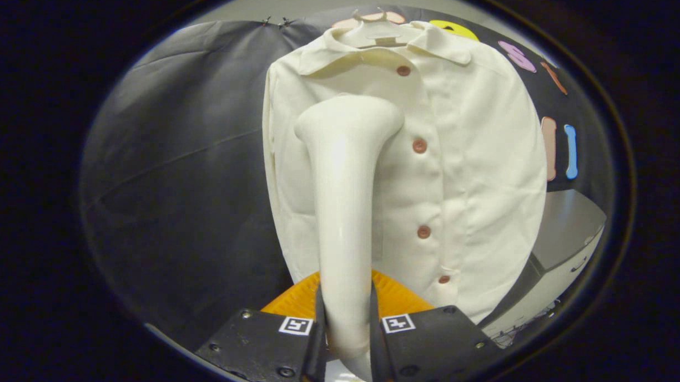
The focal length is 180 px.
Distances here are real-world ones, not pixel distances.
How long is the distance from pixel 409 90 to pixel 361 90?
5.2 cm

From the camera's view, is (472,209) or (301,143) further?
(301,143)

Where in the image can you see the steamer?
(345,214)

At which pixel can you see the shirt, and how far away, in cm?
(434,175), 16.6 cm

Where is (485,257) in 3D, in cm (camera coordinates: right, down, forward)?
(17.9, 9.2, 15.4)

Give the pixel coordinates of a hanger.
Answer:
(378, 31)

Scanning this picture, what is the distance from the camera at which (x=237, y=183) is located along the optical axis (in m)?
0.37

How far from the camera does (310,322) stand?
6.2cm

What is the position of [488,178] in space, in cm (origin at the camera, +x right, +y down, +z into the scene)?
(15.5, -1.8, 14.4)

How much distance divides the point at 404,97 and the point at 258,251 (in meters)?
0.45

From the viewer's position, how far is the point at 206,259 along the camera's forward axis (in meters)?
0.29

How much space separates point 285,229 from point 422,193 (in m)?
0.20

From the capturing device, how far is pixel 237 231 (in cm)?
36.0

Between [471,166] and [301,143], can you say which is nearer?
[471,166]

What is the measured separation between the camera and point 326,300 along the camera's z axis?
9.2 centimetres

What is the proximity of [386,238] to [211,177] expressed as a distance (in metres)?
0.37

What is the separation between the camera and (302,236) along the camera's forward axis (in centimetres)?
23.5

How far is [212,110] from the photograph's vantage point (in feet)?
1.01

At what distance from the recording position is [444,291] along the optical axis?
17.3 cm

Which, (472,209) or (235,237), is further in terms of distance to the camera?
(235,237)
